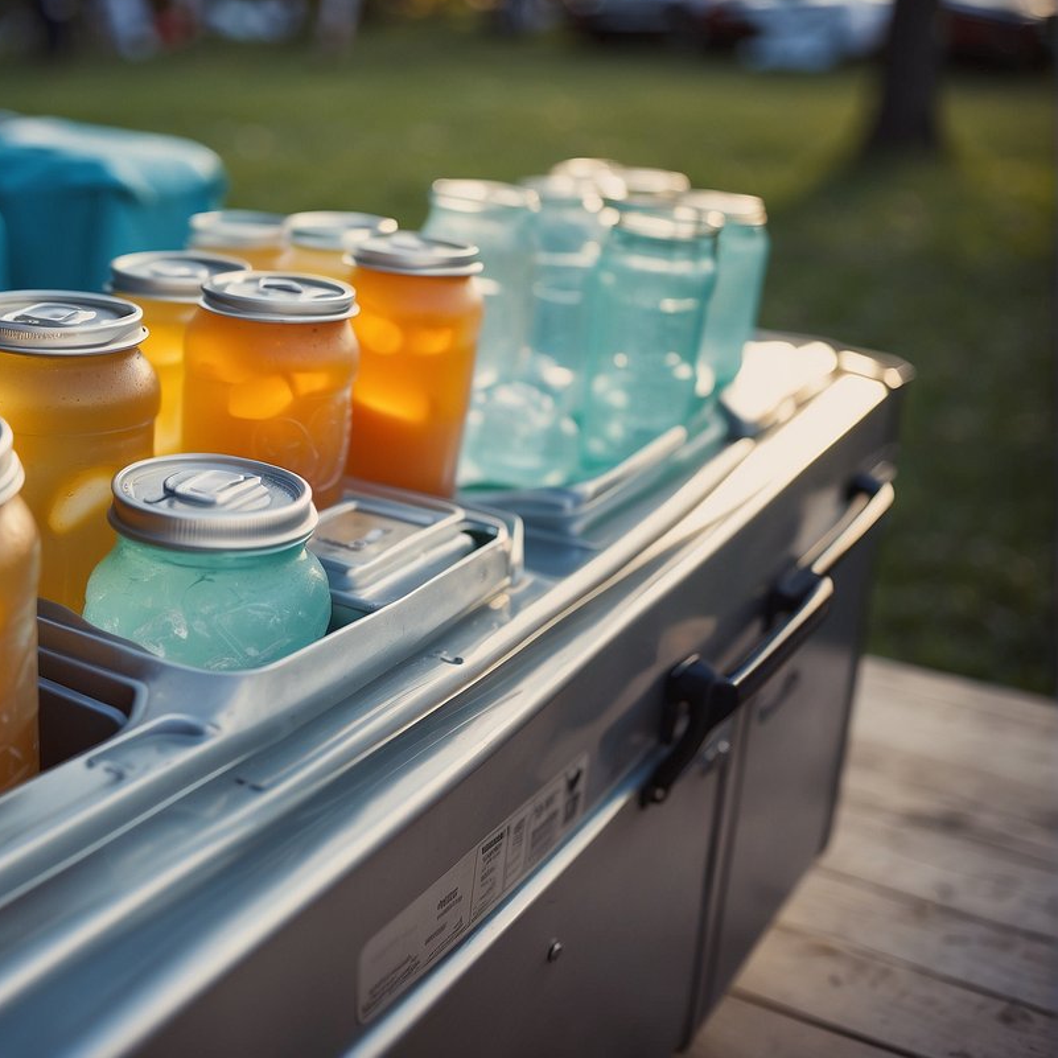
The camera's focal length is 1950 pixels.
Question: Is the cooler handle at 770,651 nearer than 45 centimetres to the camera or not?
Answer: no

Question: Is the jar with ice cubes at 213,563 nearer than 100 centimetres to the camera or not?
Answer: yes

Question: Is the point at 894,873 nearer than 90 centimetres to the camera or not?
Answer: no

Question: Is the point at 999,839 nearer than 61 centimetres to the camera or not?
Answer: no

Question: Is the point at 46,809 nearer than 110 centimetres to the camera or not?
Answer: yes

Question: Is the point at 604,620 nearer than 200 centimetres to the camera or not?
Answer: yes

